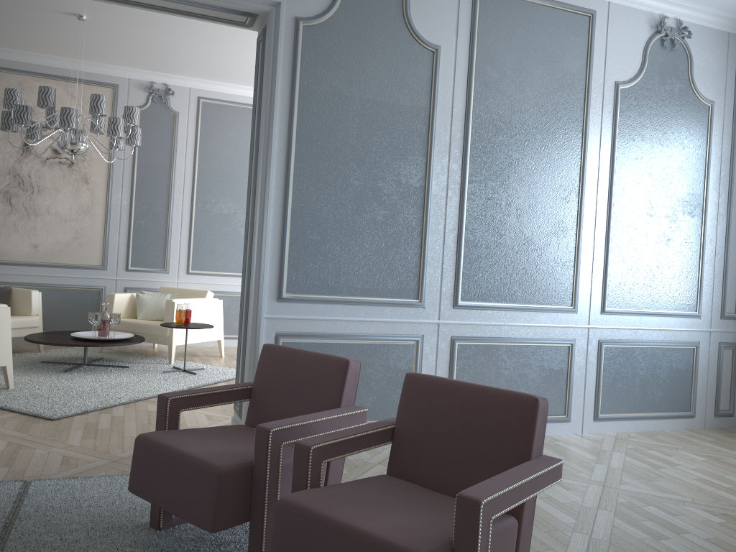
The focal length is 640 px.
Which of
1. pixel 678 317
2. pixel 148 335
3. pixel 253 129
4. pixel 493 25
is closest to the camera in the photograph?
pixel 253 129

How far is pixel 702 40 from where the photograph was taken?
4.18 m

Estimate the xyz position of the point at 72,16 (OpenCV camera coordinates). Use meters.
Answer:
(-2.31, -1.94, 4.98)

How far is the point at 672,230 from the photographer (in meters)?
4.13

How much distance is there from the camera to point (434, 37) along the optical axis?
350 cm

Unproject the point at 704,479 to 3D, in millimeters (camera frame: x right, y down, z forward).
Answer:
(1657, 1060, 3142)

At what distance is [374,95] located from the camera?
3382mm

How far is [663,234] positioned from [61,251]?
5282 mm

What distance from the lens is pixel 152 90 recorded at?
6.41m

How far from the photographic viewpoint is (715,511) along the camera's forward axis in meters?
2.71

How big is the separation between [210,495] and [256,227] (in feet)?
5.38

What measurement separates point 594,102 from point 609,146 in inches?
11.2

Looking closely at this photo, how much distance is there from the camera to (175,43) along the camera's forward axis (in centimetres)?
546

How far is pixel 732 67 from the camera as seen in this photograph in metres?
4.28

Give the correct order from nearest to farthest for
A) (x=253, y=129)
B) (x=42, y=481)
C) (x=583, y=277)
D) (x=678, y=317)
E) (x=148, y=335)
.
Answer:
(x=42, y=481) → (x=253, y=129) → (x=583, y=277) → (x=678, y=317) → (x=148, y=335)

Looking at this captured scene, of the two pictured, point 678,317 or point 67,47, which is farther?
point 67,47

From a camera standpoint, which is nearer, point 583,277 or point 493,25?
point 493,25

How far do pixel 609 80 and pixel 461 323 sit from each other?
179 centimetres

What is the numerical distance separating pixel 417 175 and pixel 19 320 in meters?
3.82

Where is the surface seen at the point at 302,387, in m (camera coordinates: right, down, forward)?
(-0.23, 0.44, 2.26)

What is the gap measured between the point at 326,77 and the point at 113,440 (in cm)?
212

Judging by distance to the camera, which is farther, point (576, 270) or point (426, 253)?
point (576, 270)

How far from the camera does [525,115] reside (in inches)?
146
